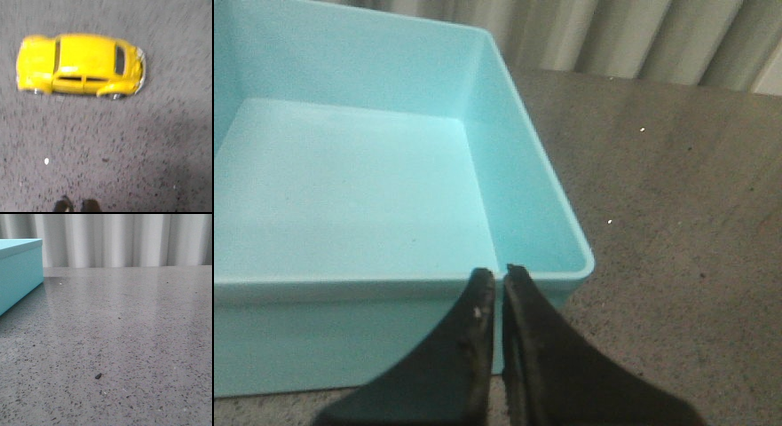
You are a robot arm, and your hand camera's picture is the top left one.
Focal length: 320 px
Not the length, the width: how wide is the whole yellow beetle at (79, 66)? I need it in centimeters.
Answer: 4.9 centimetres.
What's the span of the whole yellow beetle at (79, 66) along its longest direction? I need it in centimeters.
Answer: 11.0 centimetres.
